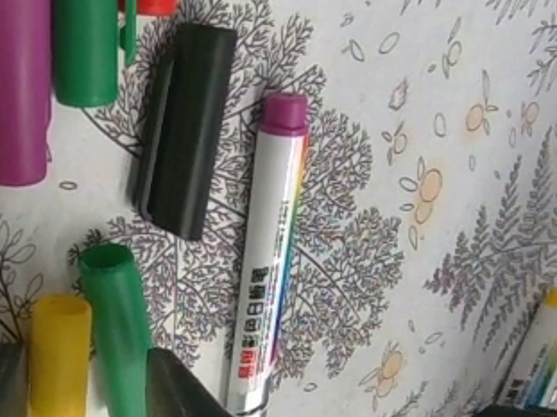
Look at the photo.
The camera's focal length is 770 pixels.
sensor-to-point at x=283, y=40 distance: 0.172m
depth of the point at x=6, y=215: 0.132m
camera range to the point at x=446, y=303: 0.270m
